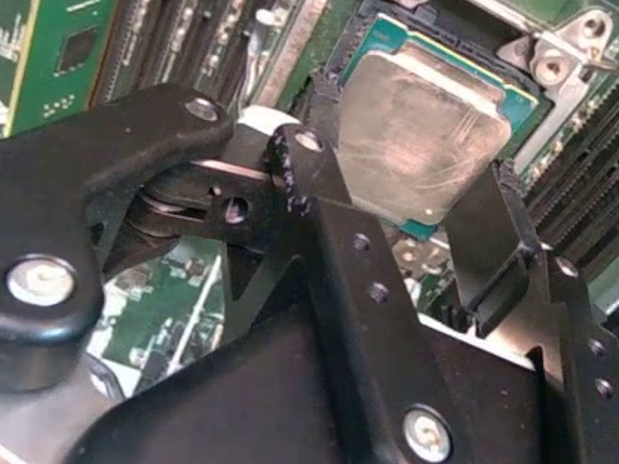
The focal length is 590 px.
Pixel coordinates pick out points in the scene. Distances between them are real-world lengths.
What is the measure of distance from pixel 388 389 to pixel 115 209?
45mm

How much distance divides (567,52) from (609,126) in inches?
1.14

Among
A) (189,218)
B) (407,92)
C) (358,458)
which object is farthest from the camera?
(407,92)

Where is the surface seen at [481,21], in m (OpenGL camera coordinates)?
(0.042, 0.051, -0.136)

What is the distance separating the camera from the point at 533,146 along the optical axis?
0.16 meters

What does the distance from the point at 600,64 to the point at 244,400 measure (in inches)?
4.77

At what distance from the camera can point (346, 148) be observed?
14.6cm

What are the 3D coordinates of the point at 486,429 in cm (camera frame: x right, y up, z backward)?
(2.3, -2.5, -7.5)

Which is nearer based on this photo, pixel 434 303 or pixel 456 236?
pixel 456 236

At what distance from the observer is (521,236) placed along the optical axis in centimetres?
12.1

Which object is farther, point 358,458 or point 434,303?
point 434,303

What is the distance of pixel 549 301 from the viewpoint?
10.0 centimetres

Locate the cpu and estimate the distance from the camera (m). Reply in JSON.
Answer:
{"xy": [419, 134], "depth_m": 0.141}

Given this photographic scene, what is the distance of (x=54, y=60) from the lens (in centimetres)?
13.0

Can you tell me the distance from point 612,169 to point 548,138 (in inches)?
0.85

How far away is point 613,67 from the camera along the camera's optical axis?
5.17 inches

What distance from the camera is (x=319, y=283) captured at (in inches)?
3.16

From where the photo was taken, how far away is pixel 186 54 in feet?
0.49
